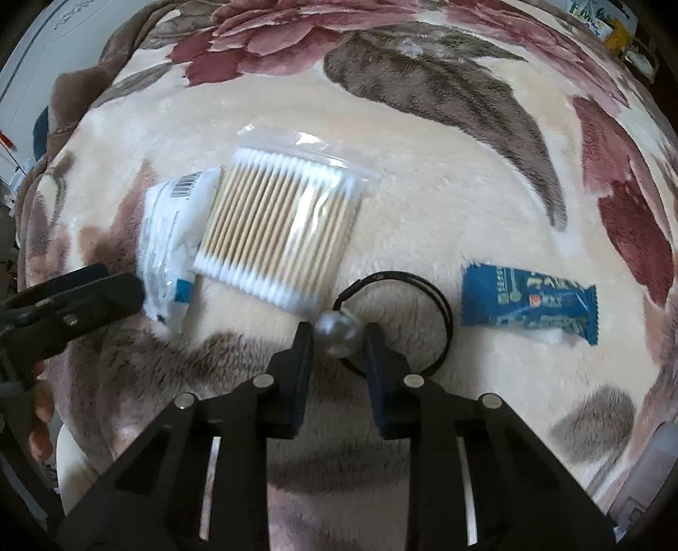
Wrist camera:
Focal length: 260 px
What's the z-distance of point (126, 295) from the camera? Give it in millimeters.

82 millimeters.

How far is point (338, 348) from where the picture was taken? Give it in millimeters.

111 millimeters.

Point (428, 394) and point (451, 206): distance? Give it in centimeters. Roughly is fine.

9 centimeters.

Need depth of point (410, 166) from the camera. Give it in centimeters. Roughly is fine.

13 centimeters.

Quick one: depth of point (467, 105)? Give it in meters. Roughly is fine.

0.16 meters.

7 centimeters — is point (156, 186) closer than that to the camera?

No.

